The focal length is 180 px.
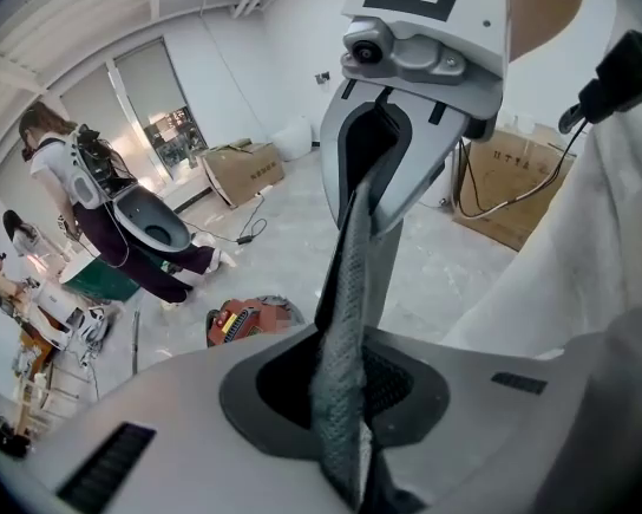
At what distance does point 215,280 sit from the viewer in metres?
1.257

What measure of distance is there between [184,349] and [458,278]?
1687 millimetres

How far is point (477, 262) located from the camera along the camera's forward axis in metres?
0.852

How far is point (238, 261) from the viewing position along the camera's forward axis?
4.373 ft

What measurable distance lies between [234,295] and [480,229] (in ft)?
5.641

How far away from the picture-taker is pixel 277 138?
235.5 centimetres

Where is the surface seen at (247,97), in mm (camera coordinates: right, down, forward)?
(-1268, -2613, 2168)

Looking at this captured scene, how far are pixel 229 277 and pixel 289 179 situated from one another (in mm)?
1481

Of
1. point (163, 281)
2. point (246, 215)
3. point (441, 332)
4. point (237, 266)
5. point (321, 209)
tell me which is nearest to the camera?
point (441, 332)

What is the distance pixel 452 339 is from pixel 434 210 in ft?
3.098

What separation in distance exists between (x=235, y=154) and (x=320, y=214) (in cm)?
121.0

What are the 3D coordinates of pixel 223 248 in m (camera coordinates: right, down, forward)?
(-0.875, -0.062, 1.495)

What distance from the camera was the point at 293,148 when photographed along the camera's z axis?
2485 mm

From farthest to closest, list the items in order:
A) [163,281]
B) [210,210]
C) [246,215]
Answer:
[210,210] > [246,215] > [163,281]

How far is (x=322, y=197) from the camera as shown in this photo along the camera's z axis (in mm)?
1667

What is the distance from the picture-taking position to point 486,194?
0.778 m

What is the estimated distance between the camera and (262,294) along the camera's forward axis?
1.087 m

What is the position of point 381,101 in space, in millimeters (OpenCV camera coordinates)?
(38, -96, 83)

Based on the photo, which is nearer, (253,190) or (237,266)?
(237,266)

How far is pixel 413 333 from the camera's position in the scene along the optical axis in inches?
29.38

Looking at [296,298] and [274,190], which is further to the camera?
[274,190]

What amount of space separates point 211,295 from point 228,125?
9.195ft
